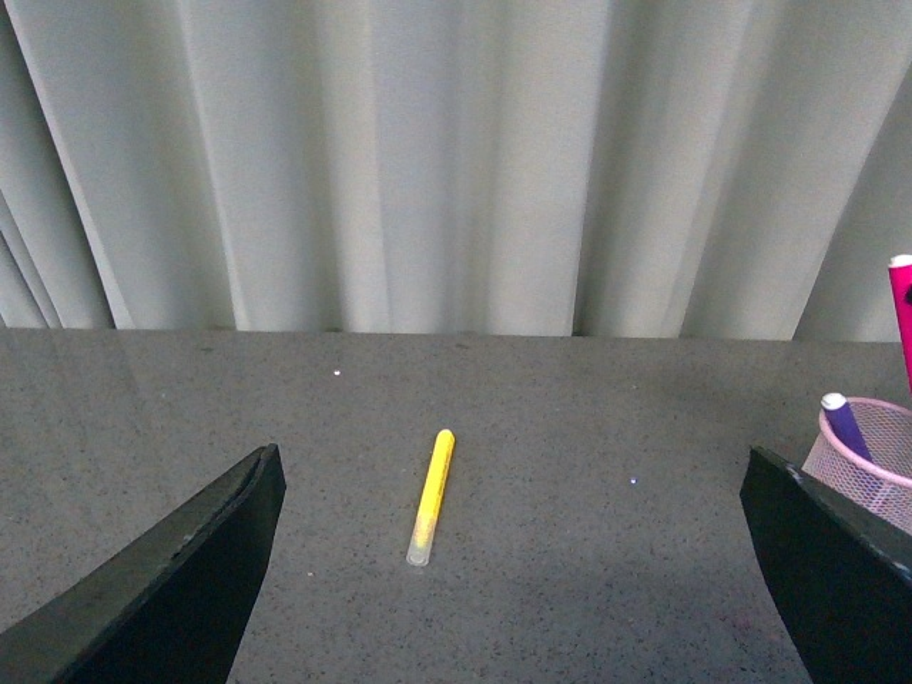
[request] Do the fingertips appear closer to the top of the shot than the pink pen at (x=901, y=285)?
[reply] no
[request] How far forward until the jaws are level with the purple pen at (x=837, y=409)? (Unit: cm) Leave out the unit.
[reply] 24.0
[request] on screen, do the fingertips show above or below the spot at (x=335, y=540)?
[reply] above
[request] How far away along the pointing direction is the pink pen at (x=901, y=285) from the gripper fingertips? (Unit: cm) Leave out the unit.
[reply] 21.2
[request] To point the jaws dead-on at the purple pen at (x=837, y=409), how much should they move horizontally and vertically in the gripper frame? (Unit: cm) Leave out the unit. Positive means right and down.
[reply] +25.6, +16.2
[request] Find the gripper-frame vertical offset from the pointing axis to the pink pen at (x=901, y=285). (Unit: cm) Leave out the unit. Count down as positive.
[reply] +5.7
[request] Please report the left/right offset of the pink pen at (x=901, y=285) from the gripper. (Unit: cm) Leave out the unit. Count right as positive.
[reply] +24.0
